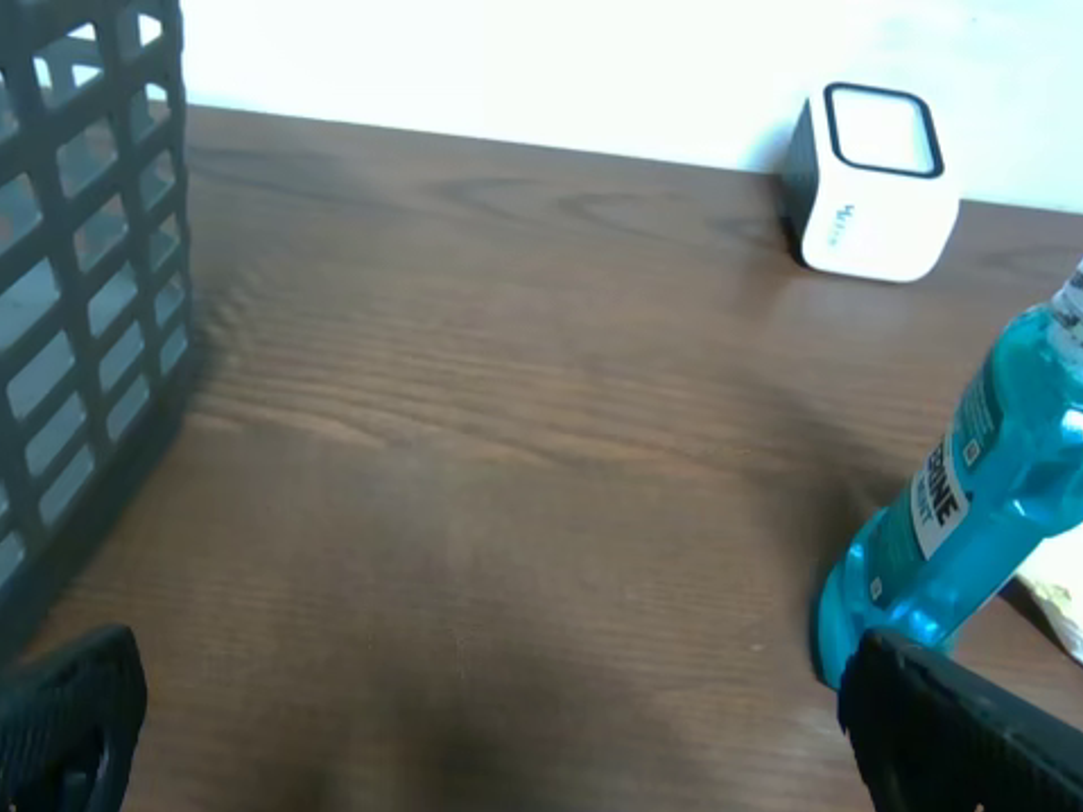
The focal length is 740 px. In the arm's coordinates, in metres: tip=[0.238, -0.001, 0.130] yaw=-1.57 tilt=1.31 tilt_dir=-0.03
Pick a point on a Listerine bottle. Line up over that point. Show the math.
Listerine bottle: at (993, 510)
Where the gripper would land: below the picture
Gap right in the picture ≈ 0.138 m
Gap up in the picture ≈ 0.076 m
Picture right, in the arm's axes = (cos(yaw), sin(yaw)) = (cos(-1.57), sin(-1.57)) = (0.001, -1.000)
Picture up, in the arm's axes = (-sin(yaw), cos(yaw)) = (1.000, 0.001)
Move = gap right · picture right + gap up · picture up = 0.138 · (0.001, -1.000) + 0.076 · (1.000, 0.001) = (0.076, -0.138) m
New position = tip + move = (0.238, -0.001) + (0.076, -0.138) = (0.314, -0.139) m
Distance to move = √(0.076² + (-0.138)²) = 0.158 m
Lined up already (within 0.02 m)? 0.158 ≥ 0.02, so no
